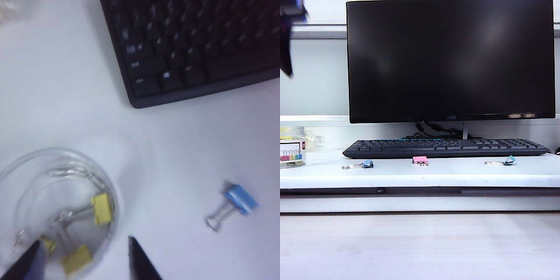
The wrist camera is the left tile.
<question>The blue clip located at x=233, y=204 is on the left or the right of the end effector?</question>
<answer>right</answer>
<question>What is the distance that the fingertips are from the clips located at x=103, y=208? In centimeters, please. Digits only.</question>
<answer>15.0</answer>
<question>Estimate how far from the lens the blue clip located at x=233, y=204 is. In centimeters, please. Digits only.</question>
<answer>25.1</answer>
